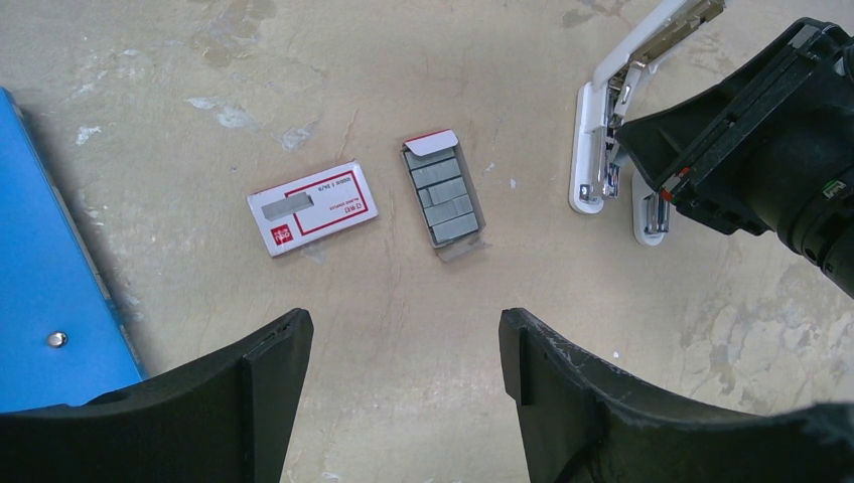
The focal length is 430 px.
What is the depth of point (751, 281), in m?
0.414
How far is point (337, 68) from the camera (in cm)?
27.8
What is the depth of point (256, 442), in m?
0.099
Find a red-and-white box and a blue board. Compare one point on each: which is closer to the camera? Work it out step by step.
Red-and-white box: pixel (321, 203), depth ~ 25.6 cm
Blue board: pixel (54, 296), depth ~ 20.4 cm
Compare the depths: 20.4 < 25.6
Closer to the camera: blue board
